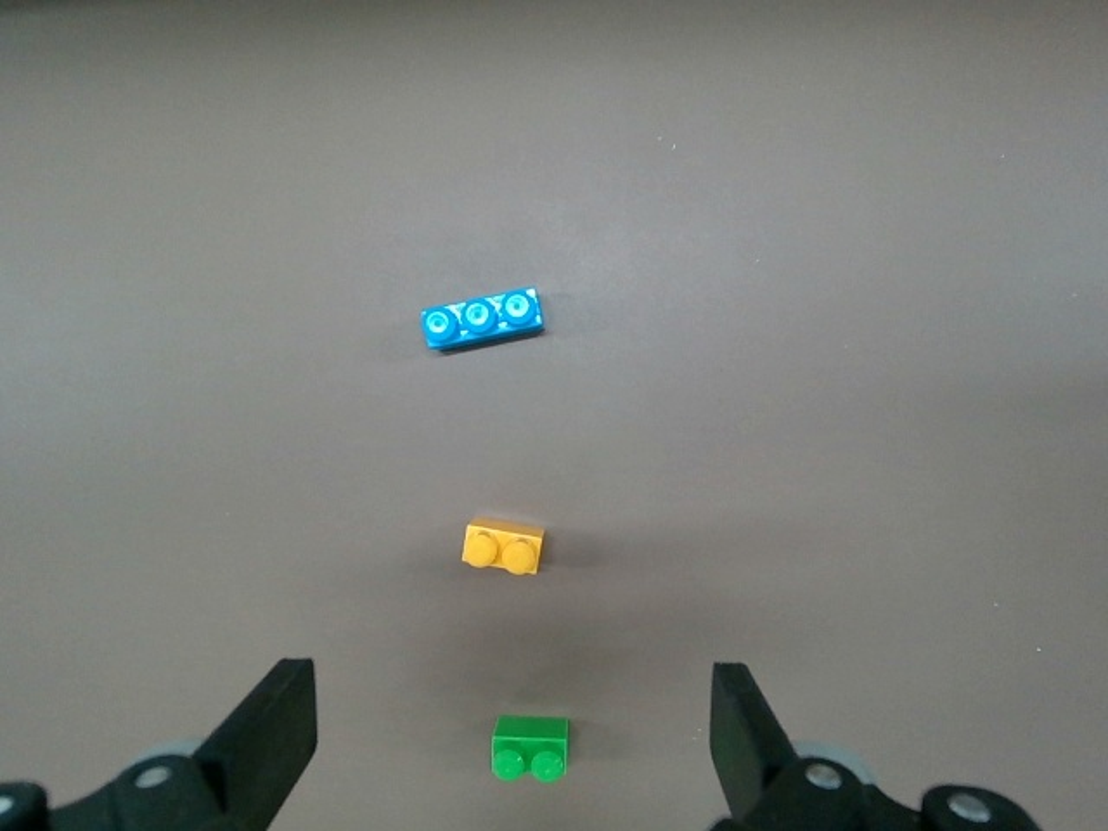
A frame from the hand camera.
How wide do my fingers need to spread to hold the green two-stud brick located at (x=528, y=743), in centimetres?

I'd put it at 4.4 centimetres.

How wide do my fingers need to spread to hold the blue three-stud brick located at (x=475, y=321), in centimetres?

I'd put it at 3.6 centimetres.

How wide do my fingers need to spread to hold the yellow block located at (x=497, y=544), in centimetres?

I'd put it at 3.6 centimetres.

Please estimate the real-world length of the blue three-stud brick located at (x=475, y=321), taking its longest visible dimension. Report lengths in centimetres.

Around 9.3 centimetres long.

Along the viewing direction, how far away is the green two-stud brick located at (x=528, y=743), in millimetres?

554 millimetres from the camera.

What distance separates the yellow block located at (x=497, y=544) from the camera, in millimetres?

The depth is 546 millimetres.

